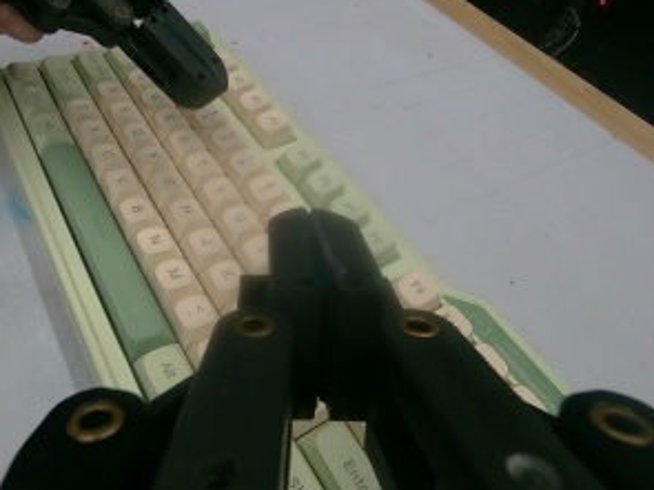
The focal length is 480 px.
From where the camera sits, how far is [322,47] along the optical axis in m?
0.385

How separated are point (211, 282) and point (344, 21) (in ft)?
1.054

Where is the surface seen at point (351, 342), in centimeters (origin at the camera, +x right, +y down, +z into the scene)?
(0.4, 1.6, 8.1)

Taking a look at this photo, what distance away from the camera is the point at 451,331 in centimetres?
7.6

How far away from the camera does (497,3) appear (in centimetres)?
158.7

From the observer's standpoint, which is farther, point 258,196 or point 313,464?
point 258,196

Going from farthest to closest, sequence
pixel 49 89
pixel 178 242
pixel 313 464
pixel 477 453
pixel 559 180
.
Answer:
pixel 559 180 → pixel 49 89 → pixel 178 242 → pixel 313 464 → pixel 477 453

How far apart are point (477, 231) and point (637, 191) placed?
0.481 feet

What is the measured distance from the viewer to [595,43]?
1765 mm

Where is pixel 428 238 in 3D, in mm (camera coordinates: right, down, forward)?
(56, -4, 279)

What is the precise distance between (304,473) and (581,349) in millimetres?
169

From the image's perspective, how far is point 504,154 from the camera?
0.350 meters

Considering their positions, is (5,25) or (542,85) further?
(542,85)

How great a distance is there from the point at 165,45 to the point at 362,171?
0.154 metres

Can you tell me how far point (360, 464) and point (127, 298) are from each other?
3.99 inches

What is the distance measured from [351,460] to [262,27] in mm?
338

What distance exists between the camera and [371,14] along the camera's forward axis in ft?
1.452

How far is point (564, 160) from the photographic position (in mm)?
362

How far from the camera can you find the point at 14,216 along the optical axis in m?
0.215

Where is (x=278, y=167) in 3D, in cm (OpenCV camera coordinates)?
(-2.5, -3.9, 24.0)

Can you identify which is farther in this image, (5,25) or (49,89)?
(49,89)

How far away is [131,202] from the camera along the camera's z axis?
202 millimetres

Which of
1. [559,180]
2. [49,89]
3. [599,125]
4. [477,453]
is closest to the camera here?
[477,453]
